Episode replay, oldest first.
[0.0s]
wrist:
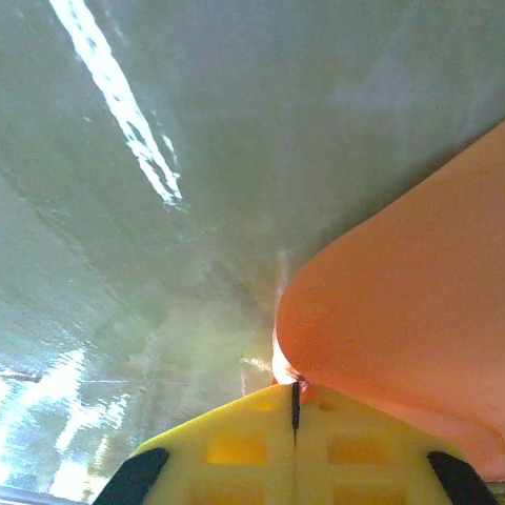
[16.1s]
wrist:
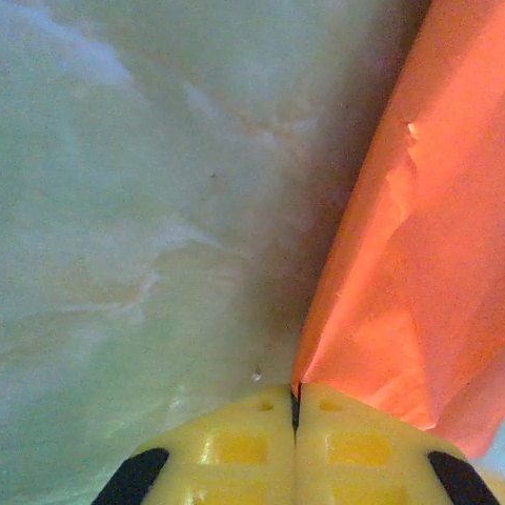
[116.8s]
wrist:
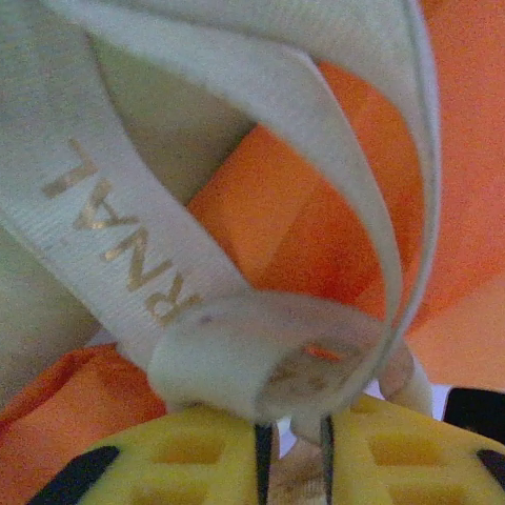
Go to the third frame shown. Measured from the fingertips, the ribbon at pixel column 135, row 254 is 2 inches away.
